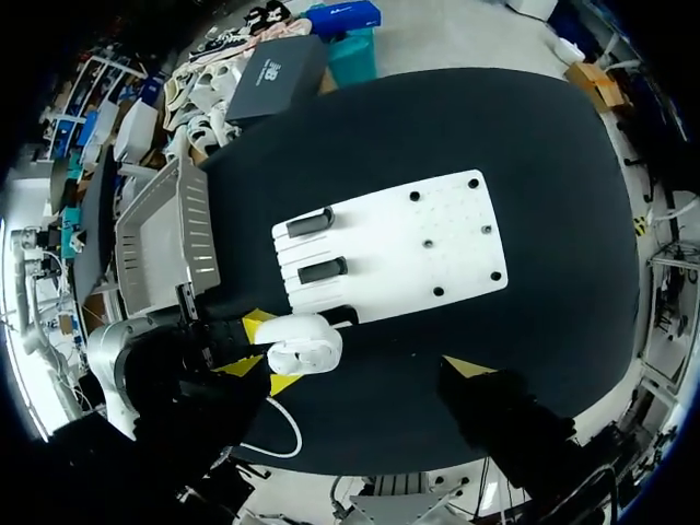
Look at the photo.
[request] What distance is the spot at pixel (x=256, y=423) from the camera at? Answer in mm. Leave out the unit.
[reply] 384
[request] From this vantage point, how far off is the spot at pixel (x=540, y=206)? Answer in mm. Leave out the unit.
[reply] 238
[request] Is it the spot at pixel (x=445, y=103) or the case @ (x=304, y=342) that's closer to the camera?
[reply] case @ (x=304, y=342)
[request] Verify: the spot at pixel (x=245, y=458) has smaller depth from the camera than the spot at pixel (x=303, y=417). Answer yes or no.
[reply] No.
